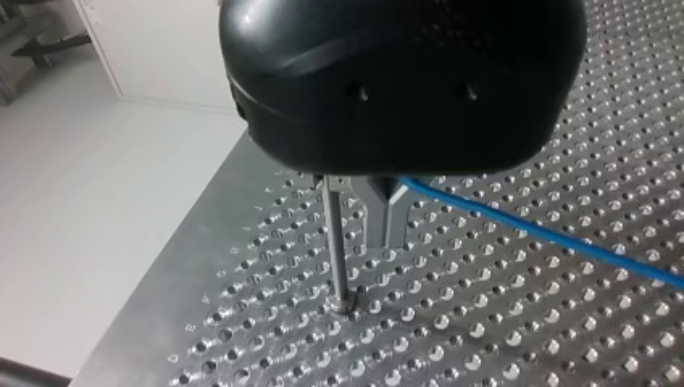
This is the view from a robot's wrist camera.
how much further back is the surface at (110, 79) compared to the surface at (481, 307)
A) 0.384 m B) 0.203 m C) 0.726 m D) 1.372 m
D
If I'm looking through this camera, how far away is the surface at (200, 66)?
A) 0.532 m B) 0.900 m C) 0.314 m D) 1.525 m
D
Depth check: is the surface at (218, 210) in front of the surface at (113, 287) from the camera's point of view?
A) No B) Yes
B
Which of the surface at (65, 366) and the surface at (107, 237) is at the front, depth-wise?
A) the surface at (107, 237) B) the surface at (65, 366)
B
